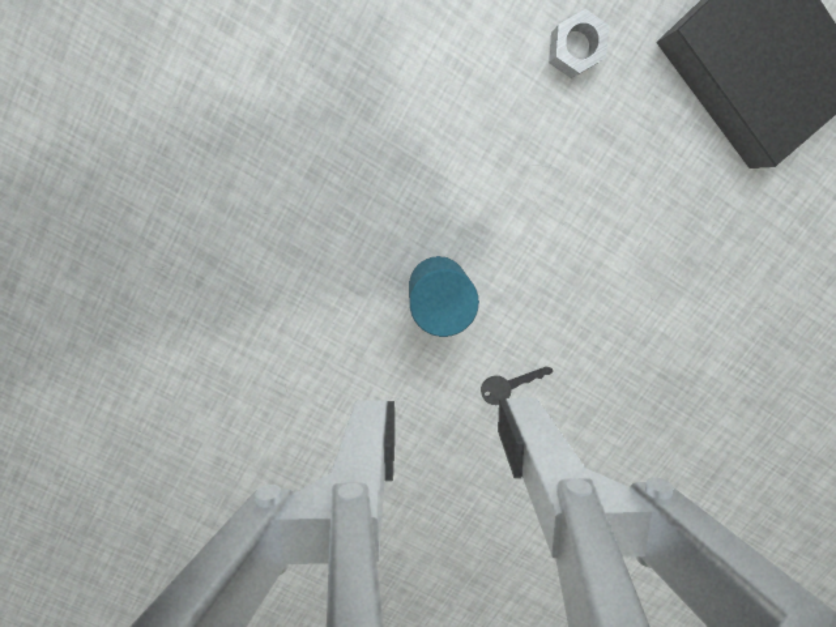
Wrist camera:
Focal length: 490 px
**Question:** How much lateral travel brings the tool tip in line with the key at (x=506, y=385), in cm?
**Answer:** right 5.0 cm

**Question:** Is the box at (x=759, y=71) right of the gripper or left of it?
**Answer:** right

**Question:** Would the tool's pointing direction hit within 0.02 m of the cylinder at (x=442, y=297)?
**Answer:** yes

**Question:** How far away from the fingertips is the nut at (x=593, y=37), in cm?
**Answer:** about 22.5 cm

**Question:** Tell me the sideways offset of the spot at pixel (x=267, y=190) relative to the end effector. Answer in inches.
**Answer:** left 3.5 in

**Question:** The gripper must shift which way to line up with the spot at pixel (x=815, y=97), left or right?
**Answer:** right

